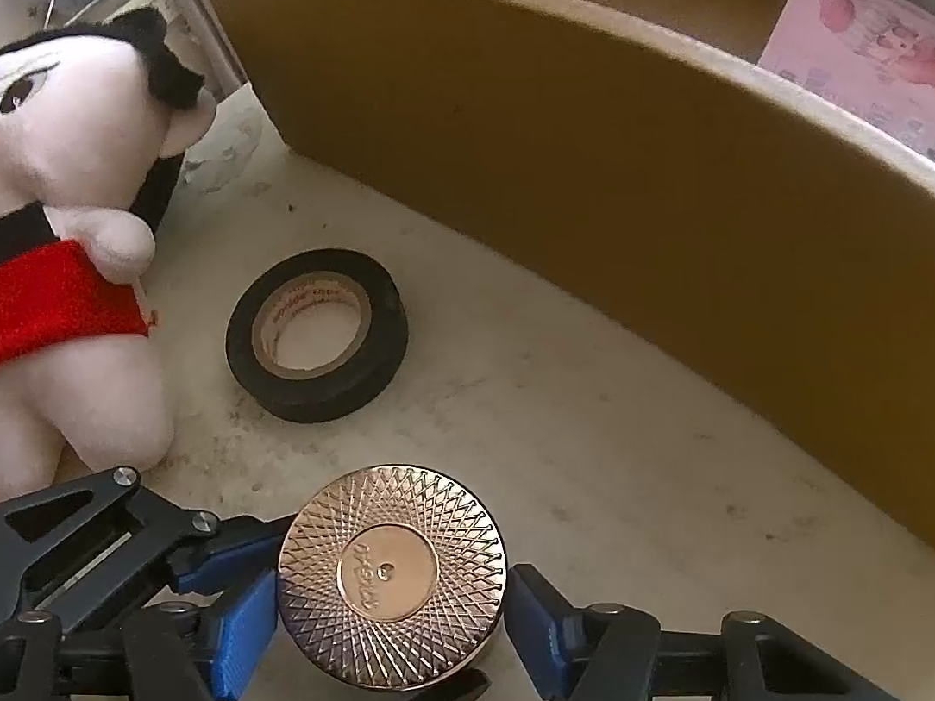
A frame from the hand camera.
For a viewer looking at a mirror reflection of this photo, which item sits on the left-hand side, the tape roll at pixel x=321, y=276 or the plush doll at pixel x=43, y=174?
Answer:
the tape roll
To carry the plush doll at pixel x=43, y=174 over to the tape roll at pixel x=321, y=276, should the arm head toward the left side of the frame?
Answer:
no
